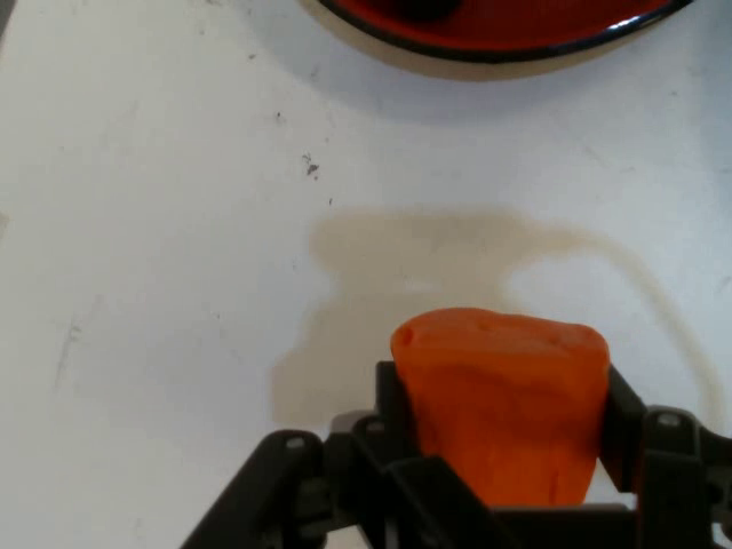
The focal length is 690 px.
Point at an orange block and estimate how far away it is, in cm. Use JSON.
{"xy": [507, 389], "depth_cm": 15.9}
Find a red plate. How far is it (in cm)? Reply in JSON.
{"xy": [492, 31], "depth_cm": 30.6}
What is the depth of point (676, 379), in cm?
29.8
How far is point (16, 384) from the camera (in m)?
0.377
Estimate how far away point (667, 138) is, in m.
0.299
